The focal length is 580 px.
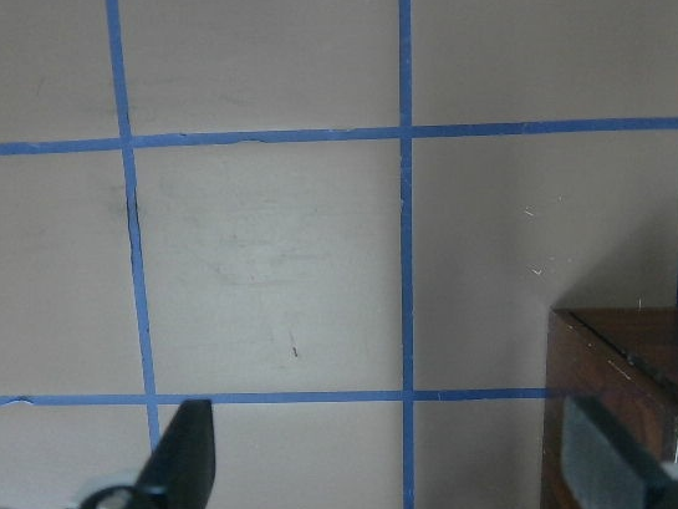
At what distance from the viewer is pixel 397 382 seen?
52.2 cm

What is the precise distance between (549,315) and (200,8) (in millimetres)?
400

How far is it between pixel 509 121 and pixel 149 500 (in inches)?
17.57

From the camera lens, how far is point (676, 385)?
347mm

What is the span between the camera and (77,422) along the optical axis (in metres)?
0.543

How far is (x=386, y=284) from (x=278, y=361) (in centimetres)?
12.1

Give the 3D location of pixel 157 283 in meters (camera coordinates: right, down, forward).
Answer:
(-0.163, 0.026, 0.519)

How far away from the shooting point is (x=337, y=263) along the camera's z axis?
508mm

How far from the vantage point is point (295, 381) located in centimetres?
52.7

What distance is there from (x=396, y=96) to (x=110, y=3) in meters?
0.254

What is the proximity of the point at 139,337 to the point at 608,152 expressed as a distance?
443 millimetres

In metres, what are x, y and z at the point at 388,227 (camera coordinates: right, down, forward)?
(0.043, -0.024, 0.501)

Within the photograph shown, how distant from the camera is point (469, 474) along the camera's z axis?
1.747ft

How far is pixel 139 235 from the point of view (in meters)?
0.513

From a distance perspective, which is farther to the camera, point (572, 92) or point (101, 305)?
point (101, 305)

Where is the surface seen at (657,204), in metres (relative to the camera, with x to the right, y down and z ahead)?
(0.272, -0.043, 0.488)

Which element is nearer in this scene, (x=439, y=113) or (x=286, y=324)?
(x=439, y=113)

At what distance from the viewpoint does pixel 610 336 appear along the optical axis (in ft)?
1.424

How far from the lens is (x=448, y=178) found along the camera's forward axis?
0.492 m

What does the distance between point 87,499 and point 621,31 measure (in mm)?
511

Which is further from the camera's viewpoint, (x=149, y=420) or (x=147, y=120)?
(x=149, y=420)
